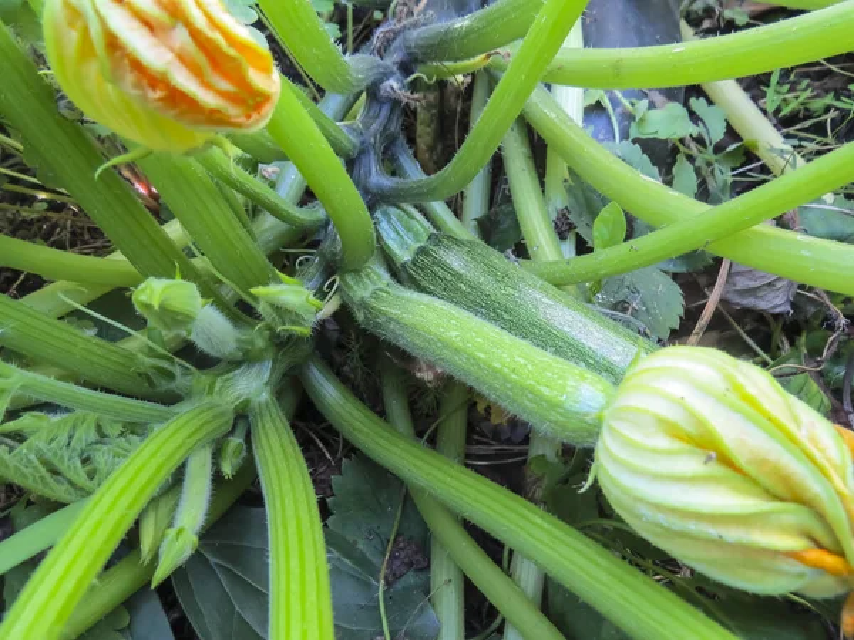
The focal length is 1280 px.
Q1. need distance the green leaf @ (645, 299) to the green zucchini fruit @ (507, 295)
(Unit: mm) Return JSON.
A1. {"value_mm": 118}

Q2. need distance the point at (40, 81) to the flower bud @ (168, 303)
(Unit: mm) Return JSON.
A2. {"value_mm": 130}

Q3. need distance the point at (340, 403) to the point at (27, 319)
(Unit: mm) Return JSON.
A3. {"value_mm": 167}

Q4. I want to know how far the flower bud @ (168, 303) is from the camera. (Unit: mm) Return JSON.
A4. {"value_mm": 543}

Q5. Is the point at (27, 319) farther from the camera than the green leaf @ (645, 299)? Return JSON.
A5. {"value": false}

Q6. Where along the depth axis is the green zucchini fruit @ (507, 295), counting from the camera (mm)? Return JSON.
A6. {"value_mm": 654}

